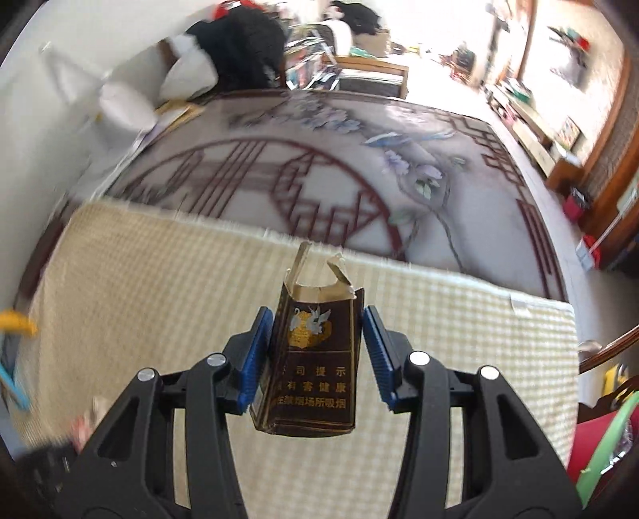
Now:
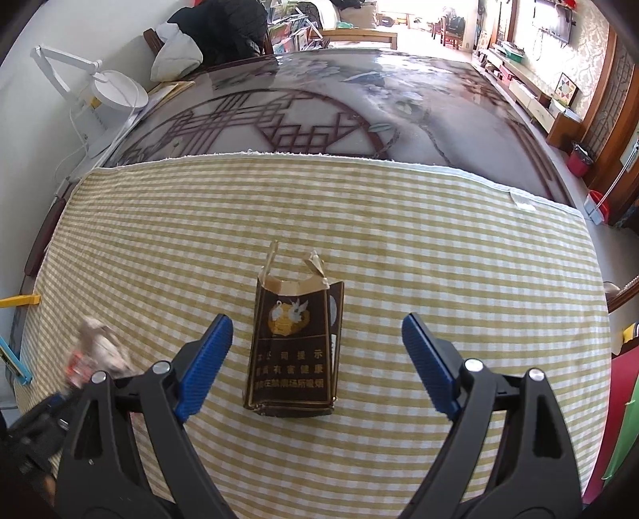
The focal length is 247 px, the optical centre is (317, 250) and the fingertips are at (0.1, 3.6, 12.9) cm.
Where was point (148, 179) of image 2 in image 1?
[155, 235]
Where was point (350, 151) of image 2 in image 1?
[369, 248]
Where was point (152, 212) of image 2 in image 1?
[162, 280]
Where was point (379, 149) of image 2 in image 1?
[398, 248]
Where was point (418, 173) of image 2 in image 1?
[432, 283]
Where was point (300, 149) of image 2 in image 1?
[319, 238]
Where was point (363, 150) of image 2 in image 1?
[382, 248]
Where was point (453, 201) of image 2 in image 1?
[459, 313]
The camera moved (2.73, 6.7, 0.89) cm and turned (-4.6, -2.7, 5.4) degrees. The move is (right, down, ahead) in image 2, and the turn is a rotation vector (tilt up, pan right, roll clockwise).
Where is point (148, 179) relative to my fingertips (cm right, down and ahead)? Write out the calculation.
Match in image 1: (155, 235)
Lens distortion: too large to triangulate
Estimated depth ≈ 23.9 cm
Right of the camera ≈ -20.6 cm
Down from the camera ≈ -8.7 cm
Offset = (right, down, depth) − fingertips = (-20.6, -8.7, 23.9) − (0.1, 3.6, 12.9) = (-20.7, -12.3, 11.0) cm
Between the fingers? no
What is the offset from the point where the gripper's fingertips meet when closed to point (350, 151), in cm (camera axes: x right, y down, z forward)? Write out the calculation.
Match in image 1: (369, 248)
Lens distortion: too large to triangulate
Estimated depth ≈ 21.4 cm
Right of the camera ≈ 3.0 cm
Down from the camera ≈ -9.2 cm
Offset = (right, down, depth) − fingertips = (3.0, -9.2, 21.4) − (0.1, 3.6, 12.9) = (2.9, -12.8, 8.5) cm
Between the fingers? no
